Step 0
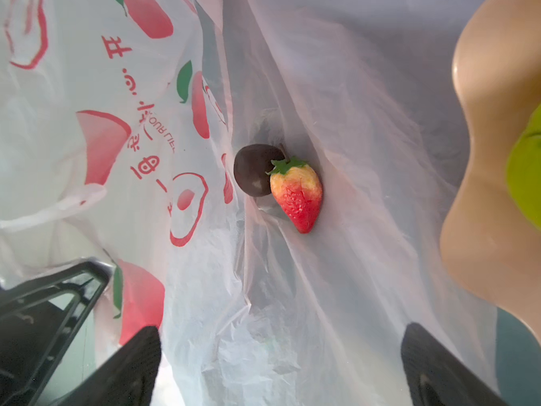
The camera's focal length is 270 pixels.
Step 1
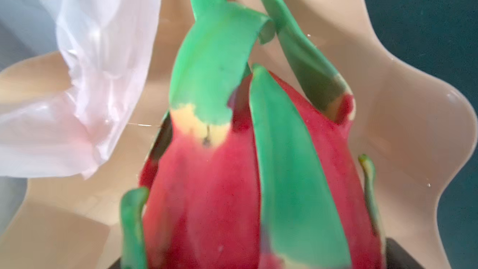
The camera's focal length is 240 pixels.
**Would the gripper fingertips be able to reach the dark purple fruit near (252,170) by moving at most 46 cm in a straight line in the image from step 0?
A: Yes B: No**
A

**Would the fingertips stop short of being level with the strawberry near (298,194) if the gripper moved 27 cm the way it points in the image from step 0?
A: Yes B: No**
B

